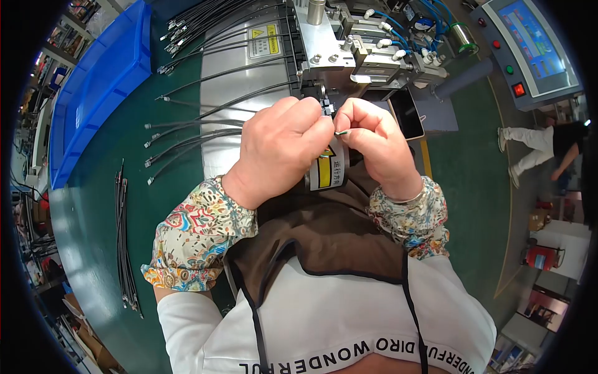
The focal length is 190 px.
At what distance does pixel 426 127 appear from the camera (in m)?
0.426

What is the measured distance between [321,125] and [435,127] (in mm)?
455

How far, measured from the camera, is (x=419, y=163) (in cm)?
117.5

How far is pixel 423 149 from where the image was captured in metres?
1.180

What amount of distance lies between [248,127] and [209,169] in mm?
141

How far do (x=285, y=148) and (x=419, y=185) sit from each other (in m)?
0.166

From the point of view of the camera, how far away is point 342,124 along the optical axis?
7.51 inches

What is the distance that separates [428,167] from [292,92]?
130.1 cm

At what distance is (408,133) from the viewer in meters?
0.653

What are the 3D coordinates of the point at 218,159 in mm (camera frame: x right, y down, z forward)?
(-128, -34, 265)

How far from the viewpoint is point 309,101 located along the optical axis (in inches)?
5.85

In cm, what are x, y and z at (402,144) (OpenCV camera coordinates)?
(9.9, -3.8, 17.2)

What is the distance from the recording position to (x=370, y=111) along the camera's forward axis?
18.0 cm

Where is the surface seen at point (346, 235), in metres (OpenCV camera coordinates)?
(0.059, 0.075, 0.259)

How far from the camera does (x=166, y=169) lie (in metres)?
0.284

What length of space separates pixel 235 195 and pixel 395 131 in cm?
17.6

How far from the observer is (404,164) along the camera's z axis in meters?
0.174
